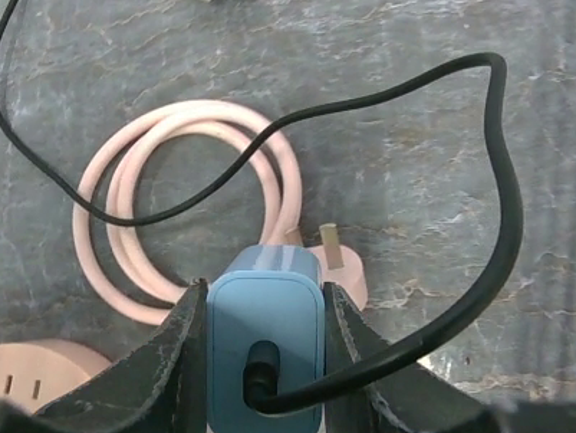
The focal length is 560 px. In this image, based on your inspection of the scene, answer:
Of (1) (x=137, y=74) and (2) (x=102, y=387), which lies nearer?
(2) (x=102, y=387)

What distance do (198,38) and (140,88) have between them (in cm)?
3.8

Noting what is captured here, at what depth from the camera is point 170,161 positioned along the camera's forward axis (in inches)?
10.38

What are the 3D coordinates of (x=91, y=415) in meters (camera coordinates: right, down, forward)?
(-0.024, 0.025, 0.069)

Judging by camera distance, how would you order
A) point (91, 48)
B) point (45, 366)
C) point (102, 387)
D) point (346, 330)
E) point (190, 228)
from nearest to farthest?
point (102, 387)
point (346, 330)
point (45, 366)
point (190, 228)
point (91, 48)

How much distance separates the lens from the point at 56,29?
284 millimetres

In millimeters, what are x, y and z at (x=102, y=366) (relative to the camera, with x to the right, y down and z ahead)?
(-80, 64, 239)

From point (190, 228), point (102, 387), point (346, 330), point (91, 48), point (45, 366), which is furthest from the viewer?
point (91, 48)

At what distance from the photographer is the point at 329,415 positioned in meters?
0.117

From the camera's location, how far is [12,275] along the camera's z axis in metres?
0.263

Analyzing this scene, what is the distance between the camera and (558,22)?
25.2 cm

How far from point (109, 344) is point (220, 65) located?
0.459 ft

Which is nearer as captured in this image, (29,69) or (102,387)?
(102,387)

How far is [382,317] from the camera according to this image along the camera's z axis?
23.9 cm

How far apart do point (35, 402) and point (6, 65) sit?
0.170 m

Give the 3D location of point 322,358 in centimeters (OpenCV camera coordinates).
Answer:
(0.8, 3.2, 12.6)

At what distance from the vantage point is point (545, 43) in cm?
25.1

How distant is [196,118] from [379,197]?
0.296 feet

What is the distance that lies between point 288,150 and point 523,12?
0.407ft

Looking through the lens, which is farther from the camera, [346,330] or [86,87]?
[86,87]

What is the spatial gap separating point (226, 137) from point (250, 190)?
0.027 metres

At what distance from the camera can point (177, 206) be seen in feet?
0.851

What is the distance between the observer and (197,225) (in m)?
0.256
